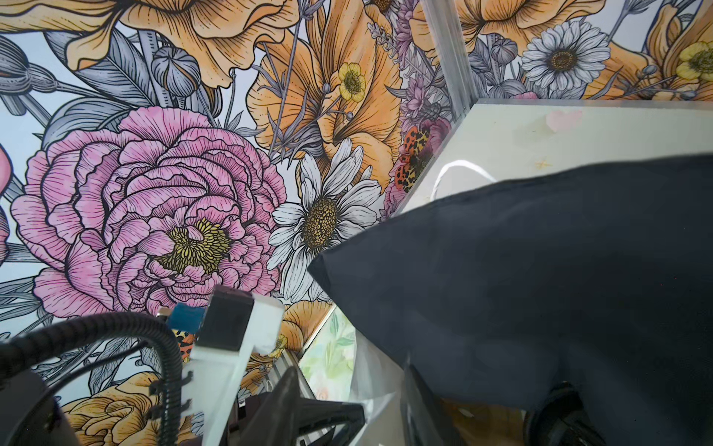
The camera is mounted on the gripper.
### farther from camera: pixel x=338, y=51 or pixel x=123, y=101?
Pixel x=338, y=51

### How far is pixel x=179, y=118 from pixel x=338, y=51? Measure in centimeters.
25.7 cm

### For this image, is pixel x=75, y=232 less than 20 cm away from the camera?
No

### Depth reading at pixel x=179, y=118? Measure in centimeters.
32.0 cm

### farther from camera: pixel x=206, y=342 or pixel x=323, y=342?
Pixel x=323, y=342

